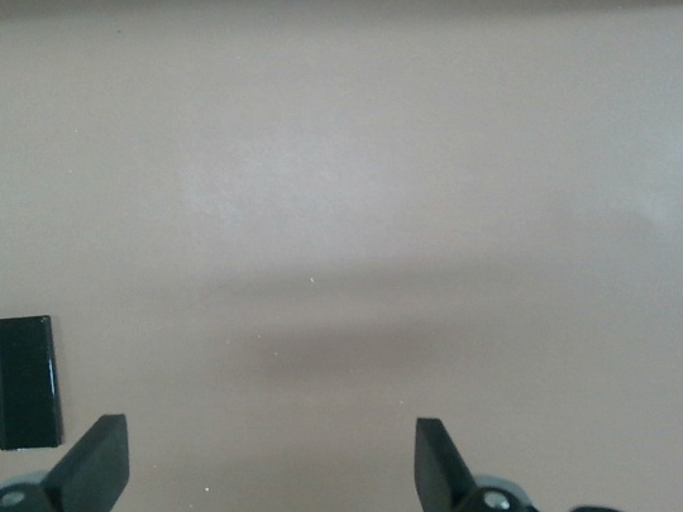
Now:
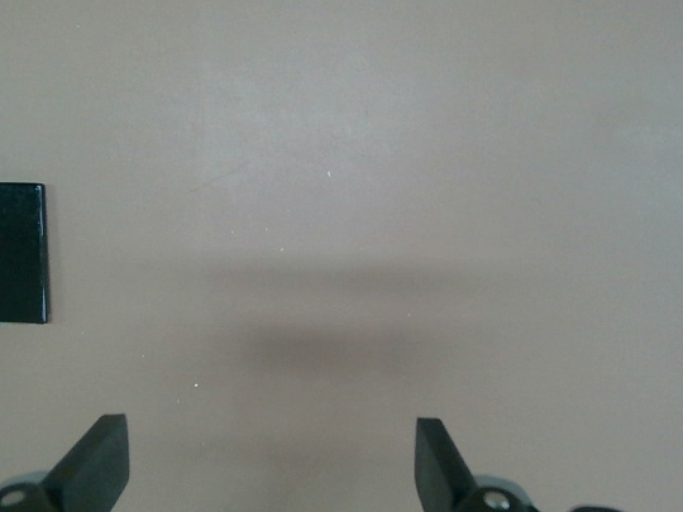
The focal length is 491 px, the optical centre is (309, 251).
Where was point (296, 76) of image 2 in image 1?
[272, 195]
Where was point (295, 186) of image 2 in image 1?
[281, 294]
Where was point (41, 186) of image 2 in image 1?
[47, 317]
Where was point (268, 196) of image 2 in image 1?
[258, 306]
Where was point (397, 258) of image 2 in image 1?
[384, 351]
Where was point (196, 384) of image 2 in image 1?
[207, 488]
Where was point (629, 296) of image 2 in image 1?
[605, 363]
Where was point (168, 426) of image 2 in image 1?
out of view
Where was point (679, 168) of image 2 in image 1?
[634, 241]
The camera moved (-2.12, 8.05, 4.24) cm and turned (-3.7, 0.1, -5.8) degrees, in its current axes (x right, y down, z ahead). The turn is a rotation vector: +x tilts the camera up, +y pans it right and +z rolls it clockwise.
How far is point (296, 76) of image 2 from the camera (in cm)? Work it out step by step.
Same point in image 1: (272, 195)
Lens distortion: small
Corrected for the turn = (272, 195) rotated by (3.7, -0.1, 5.8) degrees = (278, 159)
Parallax in y = 159 − 76 = 83 px
Pixels from centre = 159 − 251 = -92 px
Depth = (focal length × move down − pixels from centre × move ahead) / parallax = (491 × 8.05 − (-92) × 4.24) / 83 = (3952.55 − (-390.08)) / 83 = 4342.63 / 83 = 52.3 cm
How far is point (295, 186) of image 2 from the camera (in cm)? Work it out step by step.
Same point in image 1: (281, 294)
Lens distortion: small
Corrected for the turn = (281, 294) rotated by (3.7, -0.1, 5.8) degrees = (278, 259)
Parallax in y = 259 − 186 = 73 px
Pixels from centre = 259 − 251 = 8 px
Depth = (focal length × move down − pixels from centre × move ahead) / parallax = (491 × 8.05 − 8 × 4.24) / 73 = (3952.55 − 33.92) / 73 = 3918.63 / 73 = 53.7 cm
